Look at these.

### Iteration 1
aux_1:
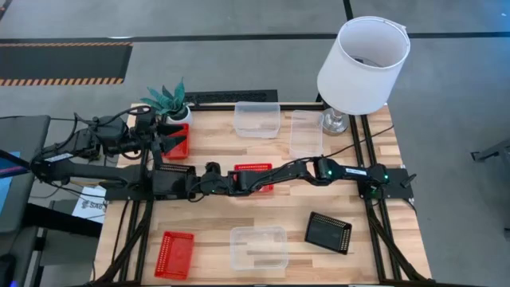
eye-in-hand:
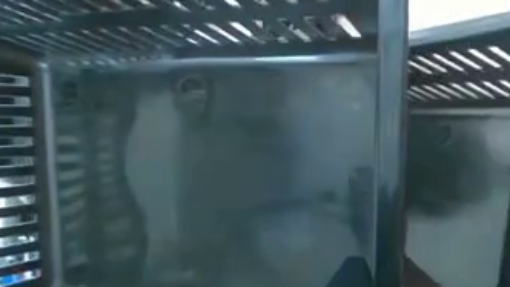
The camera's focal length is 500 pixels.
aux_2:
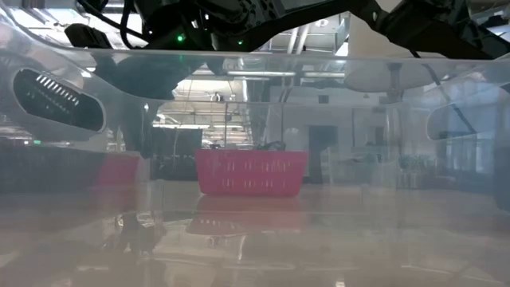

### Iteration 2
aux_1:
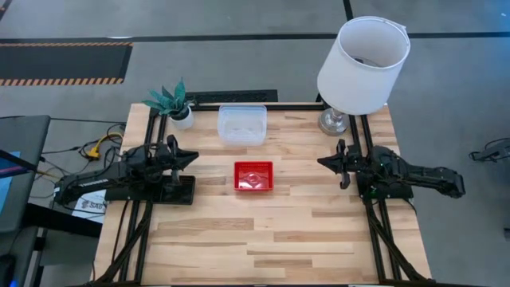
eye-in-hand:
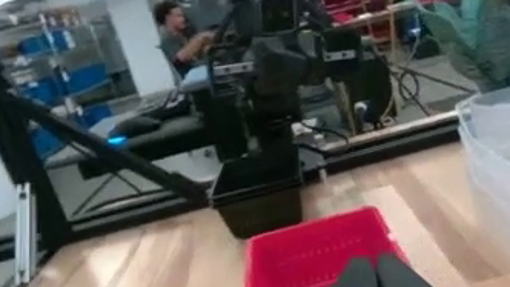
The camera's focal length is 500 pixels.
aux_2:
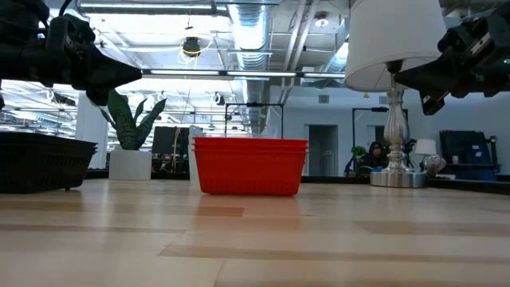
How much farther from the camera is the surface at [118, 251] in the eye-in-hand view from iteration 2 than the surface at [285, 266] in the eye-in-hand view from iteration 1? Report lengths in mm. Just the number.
552
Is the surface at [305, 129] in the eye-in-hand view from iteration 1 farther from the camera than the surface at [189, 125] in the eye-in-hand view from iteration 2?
No.
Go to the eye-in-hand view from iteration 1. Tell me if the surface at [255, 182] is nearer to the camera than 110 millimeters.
No.
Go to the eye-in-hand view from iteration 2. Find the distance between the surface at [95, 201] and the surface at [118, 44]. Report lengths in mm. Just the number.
3537
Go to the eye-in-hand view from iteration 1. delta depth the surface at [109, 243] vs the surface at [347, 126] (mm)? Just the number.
43
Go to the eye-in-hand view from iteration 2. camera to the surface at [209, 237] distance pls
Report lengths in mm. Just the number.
665
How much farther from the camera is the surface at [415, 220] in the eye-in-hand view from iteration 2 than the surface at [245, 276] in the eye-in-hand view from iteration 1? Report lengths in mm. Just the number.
369
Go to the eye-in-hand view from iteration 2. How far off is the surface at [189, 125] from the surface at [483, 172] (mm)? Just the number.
900
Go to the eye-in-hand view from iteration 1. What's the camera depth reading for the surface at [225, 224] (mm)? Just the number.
172
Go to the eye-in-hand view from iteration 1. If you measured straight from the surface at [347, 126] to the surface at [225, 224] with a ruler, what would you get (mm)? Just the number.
55
